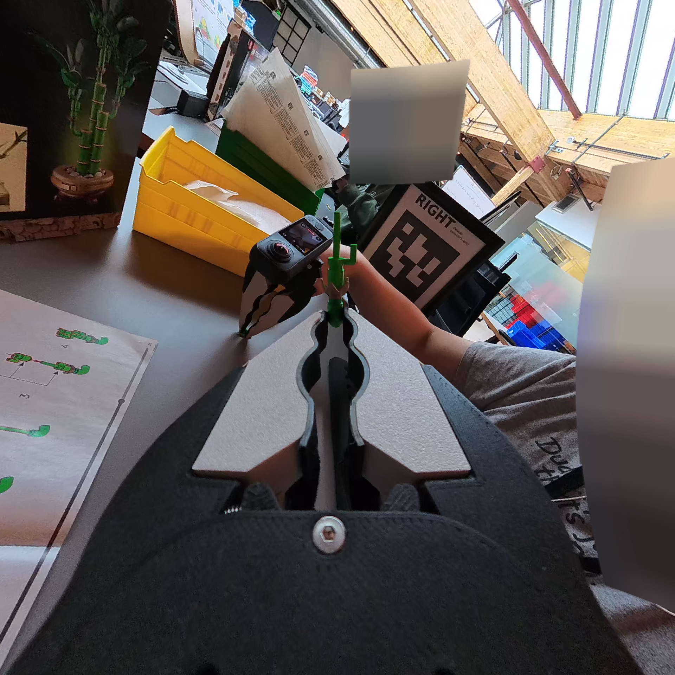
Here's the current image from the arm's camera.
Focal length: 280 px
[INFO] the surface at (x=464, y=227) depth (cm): 58
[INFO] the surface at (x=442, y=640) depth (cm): 4
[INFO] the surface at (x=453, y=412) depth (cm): 8
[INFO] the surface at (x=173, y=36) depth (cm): 141
